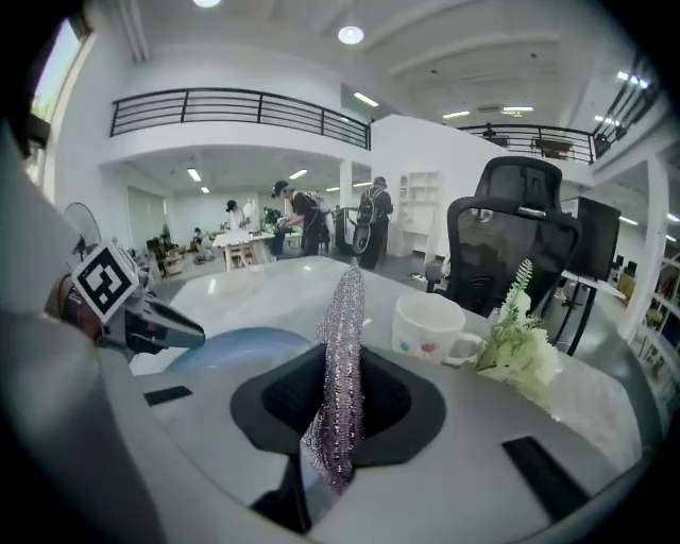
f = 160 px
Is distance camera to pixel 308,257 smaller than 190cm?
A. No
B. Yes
B
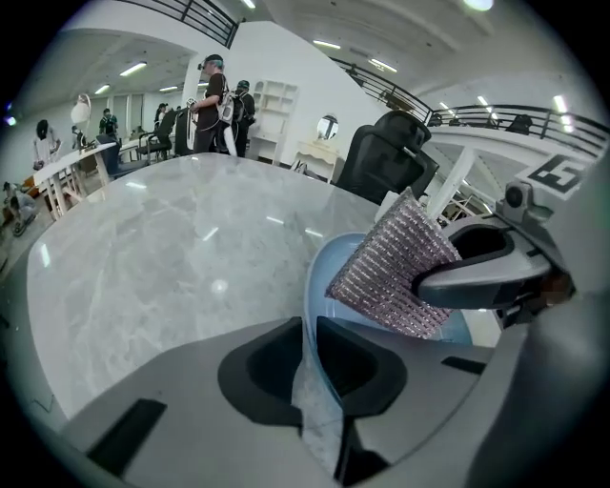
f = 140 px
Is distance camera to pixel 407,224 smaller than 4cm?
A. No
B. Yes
A
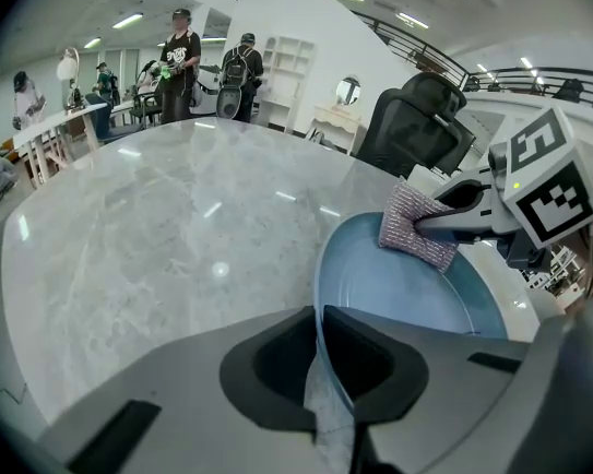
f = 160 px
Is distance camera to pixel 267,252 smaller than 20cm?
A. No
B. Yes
B
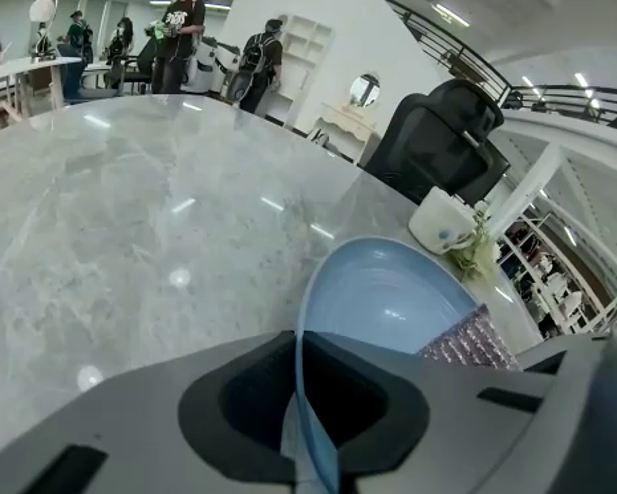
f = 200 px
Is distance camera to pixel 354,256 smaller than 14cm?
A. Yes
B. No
B
